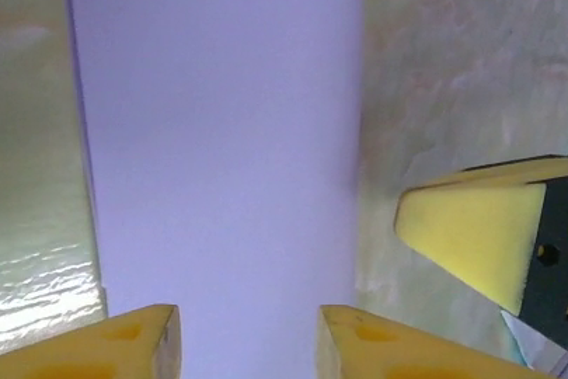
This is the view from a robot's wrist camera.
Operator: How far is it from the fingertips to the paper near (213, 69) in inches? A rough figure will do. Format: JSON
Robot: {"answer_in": 3}
